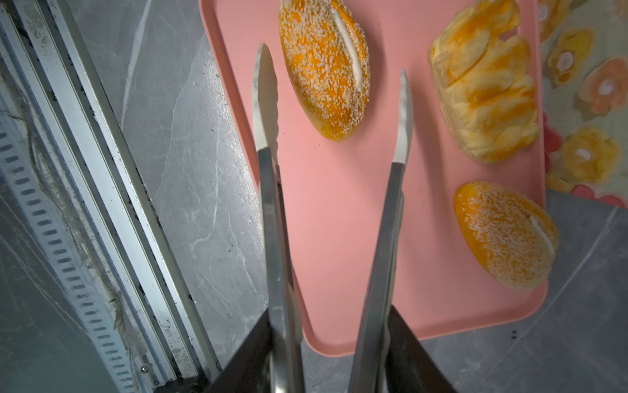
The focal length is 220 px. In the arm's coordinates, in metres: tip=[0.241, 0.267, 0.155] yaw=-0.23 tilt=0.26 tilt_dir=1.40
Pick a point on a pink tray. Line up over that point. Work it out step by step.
Pink tray: at (340, 204)
Spot straight below the gripper: (328, 211)
Gap right in the image ≈ 0.012 m
Gap up in the image ≈ 0.008 m
Image right, in the arm's axes = (cos(yaw), sin(yaw)) = (cos(-0.23), sin(-0.23)) = (0.974, -0.228)
Image up, in the arm's axes = (-sin(yaw), cos(yaw)) = (0.228, 0.974)
Move = gap right * image right + gap up * image up = 0.012 * (0.974, -0.228) + 0.008 * (0.228, 0.974) = (0.014, 0.005) m
New position = tip + move = (0.241, 0.267) + (0.014, 0.005) = (0.255, 0.272) m
Length of the move = sqrt(0.014^2 + 0.005^2) = 0.015 m
Lined up before the move (within 0.02 m)? 0.015 < 0.02, so yes
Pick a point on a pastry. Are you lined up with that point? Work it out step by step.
Pastry: at (486, 91)
Spot straight below the gripper: (328, 211)
Gap right in the image ≈ 0.118 m
Gap up in the image ≈ 0.102 m
Image right, in the arm's axes = (cos(yaw), sin(yaw)) = (cos(-0.23), sin(-0.23)) = (0.974, -0.228)
Image up, in the arm's axes = (-sin(yaw), cos(yaw)) = (0.228, 0.974)
Move = gap right * image right + gap up * image up = 0.118 * (0.974, -0.228) + 0.102 * (0.228, 0.974) = (0.138, 0.072) m
New position = tip + move = (0.241, 0.267) + (0.138, 0.072) = (0.379, 0.339) m
Length of the move = sqrt(0.138^2 + 0.072^2) = 0.156 m
Lined up (within 0.02 m)? 0.156 >= 0.02, so no
